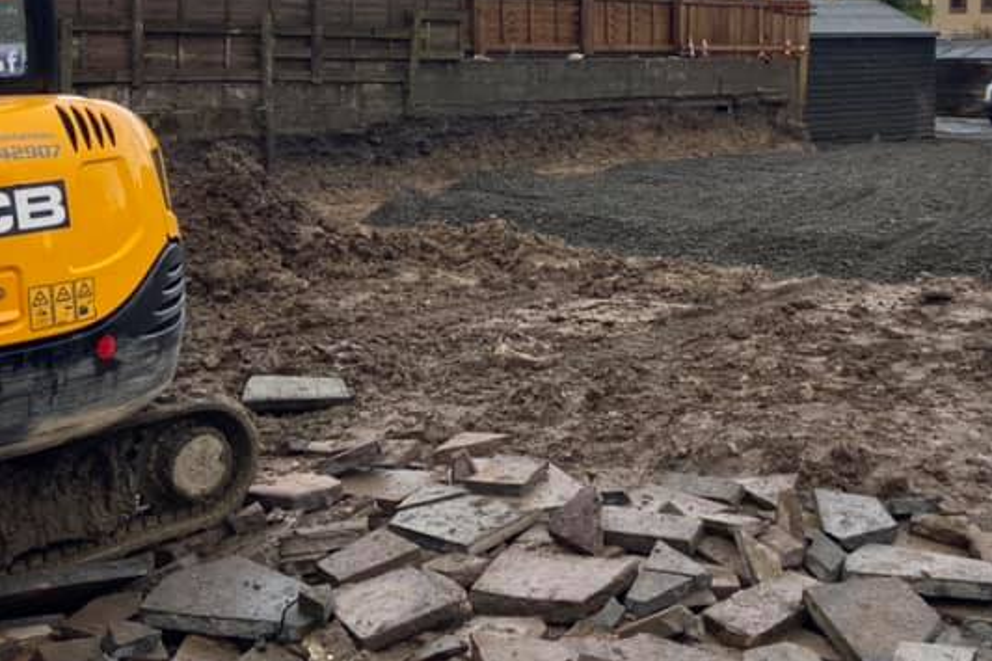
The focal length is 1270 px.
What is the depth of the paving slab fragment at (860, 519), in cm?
537.9
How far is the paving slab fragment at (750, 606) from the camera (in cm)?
444.5
